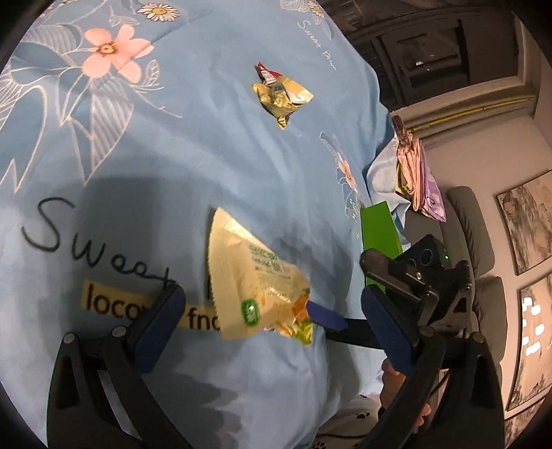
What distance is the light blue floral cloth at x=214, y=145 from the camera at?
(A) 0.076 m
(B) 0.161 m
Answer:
(B) 0.161 m
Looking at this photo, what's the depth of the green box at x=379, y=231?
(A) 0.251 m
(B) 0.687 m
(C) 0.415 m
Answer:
(C) 0.415 m
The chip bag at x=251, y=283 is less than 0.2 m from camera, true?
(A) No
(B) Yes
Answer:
(B) Yes
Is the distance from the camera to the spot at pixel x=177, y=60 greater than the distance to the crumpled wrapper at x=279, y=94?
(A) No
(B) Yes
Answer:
(A) No
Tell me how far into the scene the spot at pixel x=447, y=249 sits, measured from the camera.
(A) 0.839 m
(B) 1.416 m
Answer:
(A) 0.839 m
